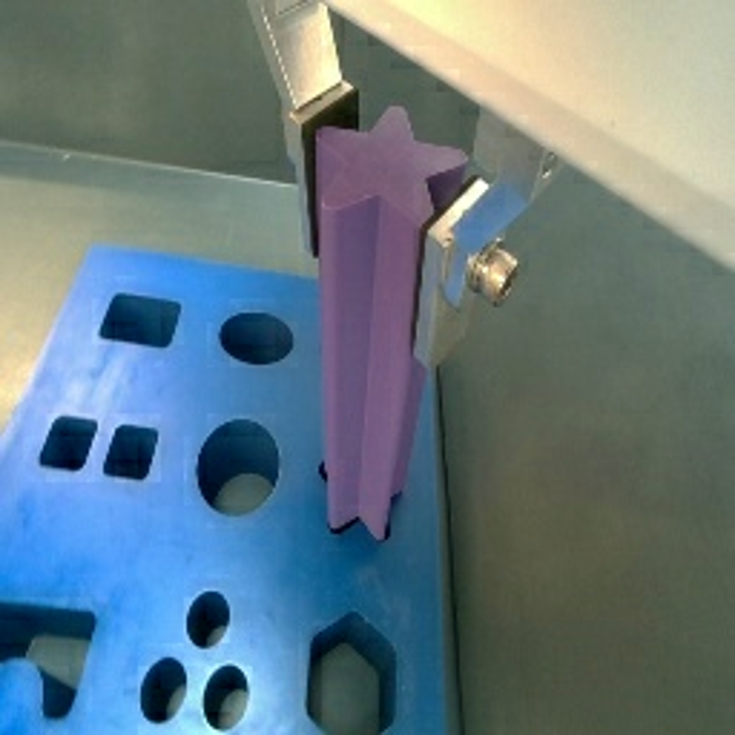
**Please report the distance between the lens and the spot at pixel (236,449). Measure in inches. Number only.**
10.4

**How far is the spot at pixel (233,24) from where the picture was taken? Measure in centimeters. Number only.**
36.3

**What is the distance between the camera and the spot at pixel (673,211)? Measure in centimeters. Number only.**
6.4

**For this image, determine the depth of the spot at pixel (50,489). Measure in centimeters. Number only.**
22.0

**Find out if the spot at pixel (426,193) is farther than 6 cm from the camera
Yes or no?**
yes

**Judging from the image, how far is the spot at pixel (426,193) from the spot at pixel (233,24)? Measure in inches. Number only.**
12.9

